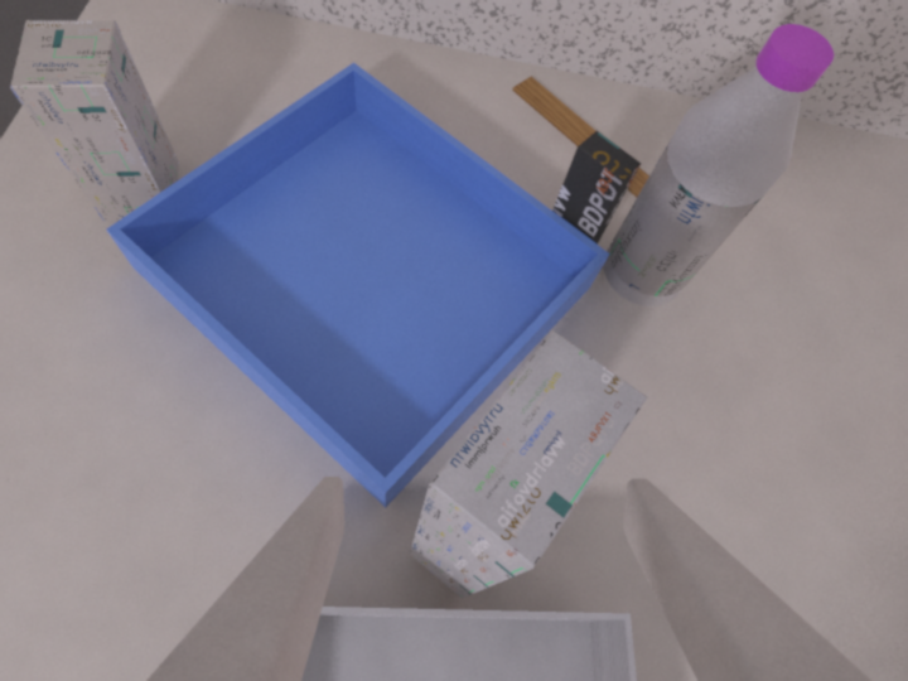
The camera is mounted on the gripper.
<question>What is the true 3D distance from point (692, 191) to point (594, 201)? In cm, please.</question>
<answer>6.8</answer>
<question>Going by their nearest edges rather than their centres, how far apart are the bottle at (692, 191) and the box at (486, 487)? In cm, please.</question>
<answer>16.6</answer>
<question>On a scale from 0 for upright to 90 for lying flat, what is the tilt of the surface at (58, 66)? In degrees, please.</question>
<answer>90</answer>
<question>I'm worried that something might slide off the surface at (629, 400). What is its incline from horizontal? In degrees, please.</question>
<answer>0</answer>
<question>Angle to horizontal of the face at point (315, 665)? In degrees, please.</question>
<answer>0</answer>
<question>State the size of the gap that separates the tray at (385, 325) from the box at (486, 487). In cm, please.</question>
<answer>2.4</answer>
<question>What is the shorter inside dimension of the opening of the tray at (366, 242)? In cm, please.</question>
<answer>20.2</answer>
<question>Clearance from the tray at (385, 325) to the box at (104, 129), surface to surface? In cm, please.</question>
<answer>1.3</answer>
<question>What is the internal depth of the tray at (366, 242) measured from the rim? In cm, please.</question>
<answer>4.0</answer>
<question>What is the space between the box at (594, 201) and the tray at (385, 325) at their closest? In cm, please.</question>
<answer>0.6</answer>
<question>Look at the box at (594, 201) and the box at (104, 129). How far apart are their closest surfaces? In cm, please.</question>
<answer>26.7</answer>
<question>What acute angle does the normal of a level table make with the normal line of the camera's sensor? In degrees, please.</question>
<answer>26</answer>
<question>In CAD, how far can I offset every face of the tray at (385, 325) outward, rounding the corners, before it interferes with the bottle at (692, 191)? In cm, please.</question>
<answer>1.6</answer>
